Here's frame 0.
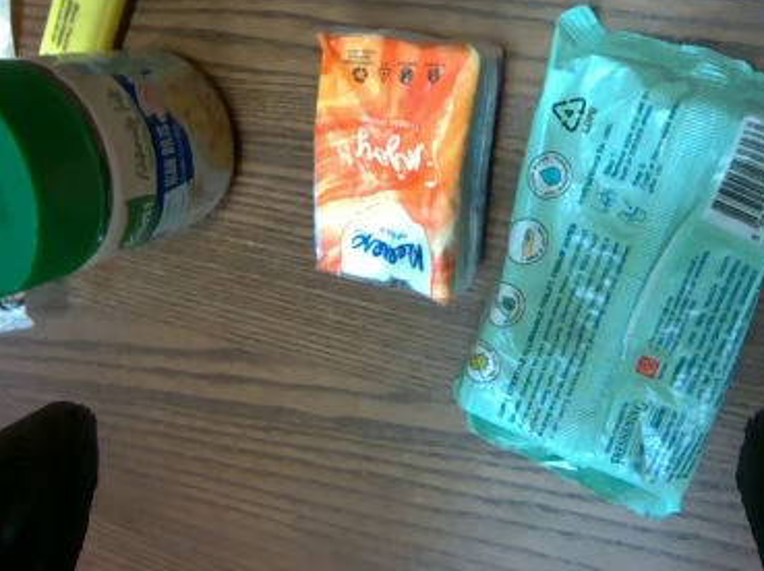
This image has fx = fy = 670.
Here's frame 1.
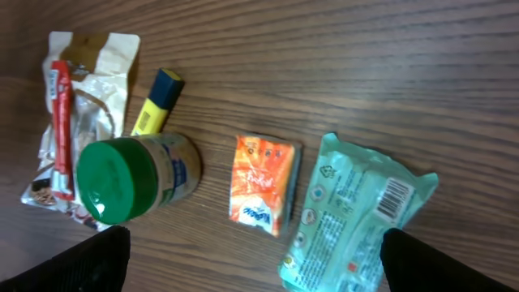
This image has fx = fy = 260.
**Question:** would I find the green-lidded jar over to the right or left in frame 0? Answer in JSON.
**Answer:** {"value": "left"}

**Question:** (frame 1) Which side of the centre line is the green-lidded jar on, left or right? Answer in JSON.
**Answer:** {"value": "left"}

